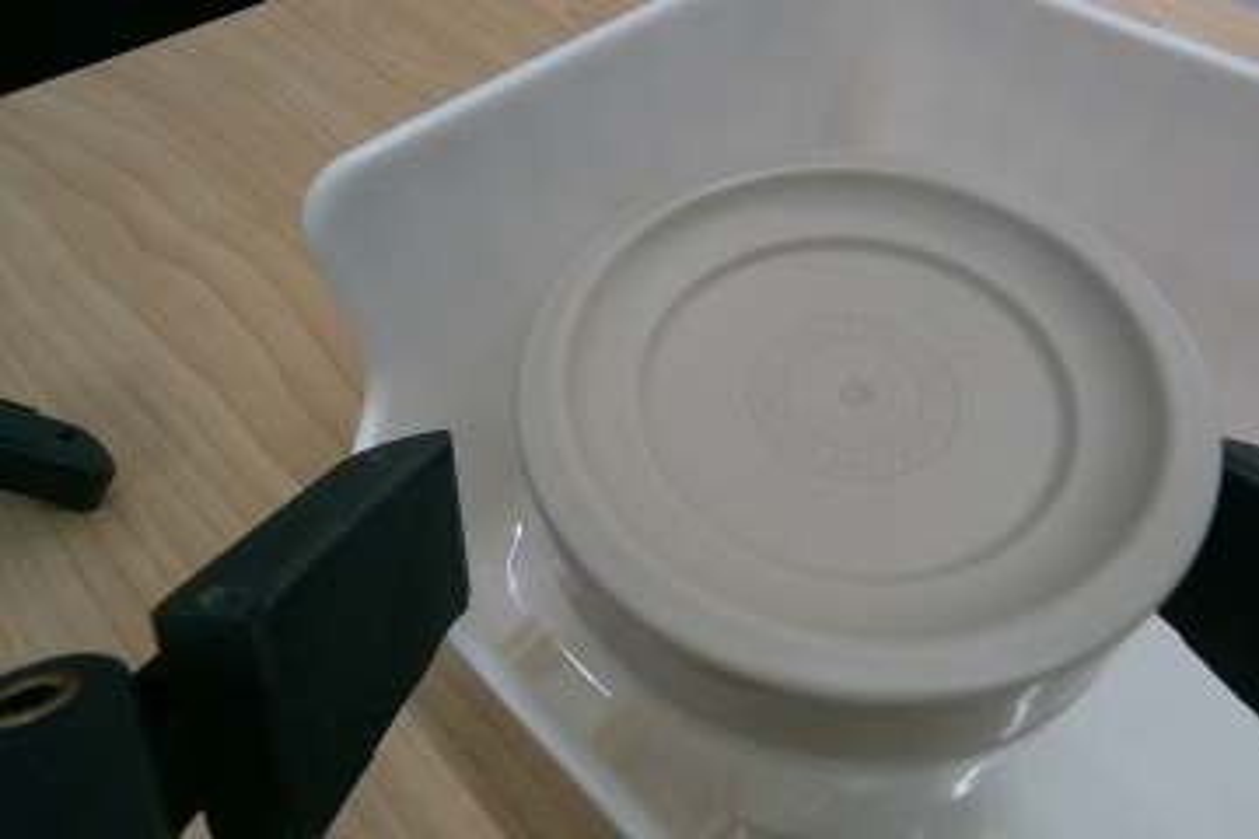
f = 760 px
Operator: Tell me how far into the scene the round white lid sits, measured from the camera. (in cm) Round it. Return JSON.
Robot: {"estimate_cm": 9}
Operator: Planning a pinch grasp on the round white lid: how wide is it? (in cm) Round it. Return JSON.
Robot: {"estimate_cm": 7}
